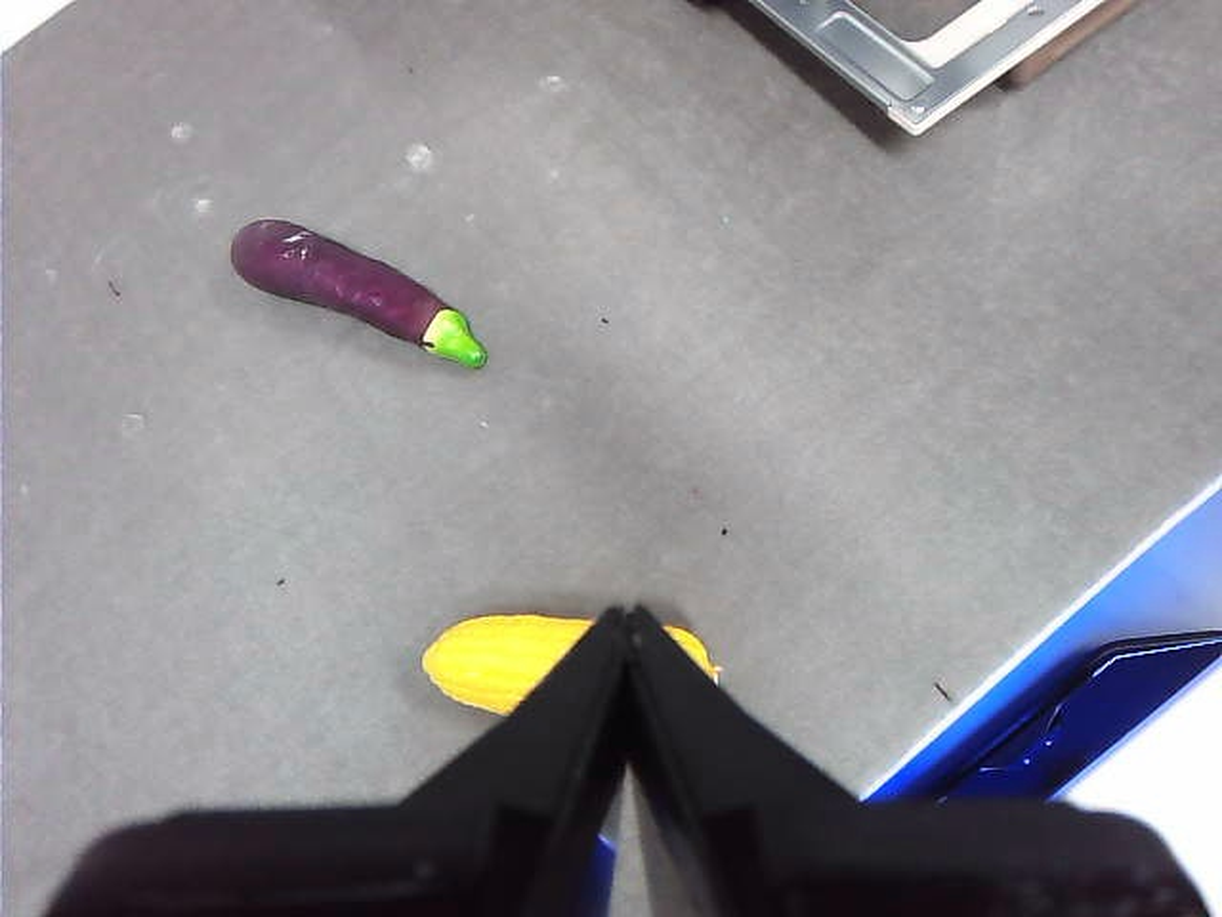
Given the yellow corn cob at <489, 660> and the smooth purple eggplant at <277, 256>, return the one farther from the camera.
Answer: smooth purple eggplant
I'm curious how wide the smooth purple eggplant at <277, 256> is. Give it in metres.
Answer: 0.032
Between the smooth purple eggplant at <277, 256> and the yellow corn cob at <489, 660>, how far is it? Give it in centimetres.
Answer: 26.0
